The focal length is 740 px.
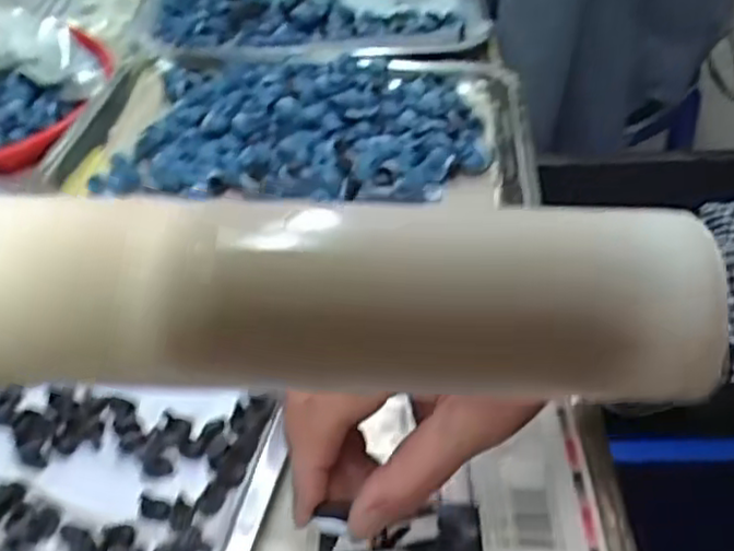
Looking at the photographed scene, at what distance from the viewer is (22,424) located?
40.0cm

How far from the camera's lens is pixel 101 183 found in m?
0.509

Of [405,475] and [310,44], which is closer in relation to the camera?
[405,475]

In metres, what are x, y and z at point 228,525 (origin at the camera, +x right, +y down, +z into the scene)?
(-0.069, 0.123, 0.364)

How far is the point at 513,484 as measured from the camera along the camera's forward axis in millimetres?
393

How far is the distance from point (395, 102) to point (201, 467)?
34.1cm

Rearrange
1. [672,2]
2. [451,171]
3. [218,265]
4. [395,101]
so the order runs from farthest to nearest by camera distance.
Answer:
1. [672,2]
2. [395,101]
3. [451,171]
4. [218,265]

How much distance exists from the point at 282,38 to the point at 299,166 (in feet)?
0.702

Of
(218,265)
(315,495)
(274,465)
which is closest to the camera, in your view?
(218,265)

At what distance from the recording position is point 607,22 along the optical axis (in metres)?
0.997

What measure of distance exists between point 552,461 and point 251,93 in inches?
14.54

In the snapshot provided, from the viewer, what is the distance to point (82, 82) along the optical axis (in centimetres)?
59.8

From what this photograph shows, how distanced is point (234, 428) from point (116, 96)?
0.344 meters

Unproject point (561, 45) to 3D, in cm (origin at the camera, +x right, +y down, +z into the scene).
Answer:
(25.6, -30.5, 99.3)

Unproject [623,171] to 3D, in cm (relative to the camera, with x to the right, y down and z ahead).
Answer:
(27.9, -11.5, 83.7)

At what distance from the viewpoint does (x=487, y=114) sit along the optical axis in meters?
0.615

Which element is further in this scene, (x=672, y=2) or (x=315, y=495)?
(x=672, y=2)

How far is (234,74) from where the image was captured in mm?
635

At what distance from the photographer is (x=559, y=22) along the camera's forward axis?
972 millimetres

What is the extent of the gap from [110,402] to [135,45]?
15.91 inches

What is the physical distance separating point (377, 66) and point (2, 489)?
457 millimetres

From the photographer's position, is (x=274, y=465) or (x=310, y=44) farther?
(x=310, y=44)

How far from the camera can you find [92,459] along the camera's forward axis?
1.304ft
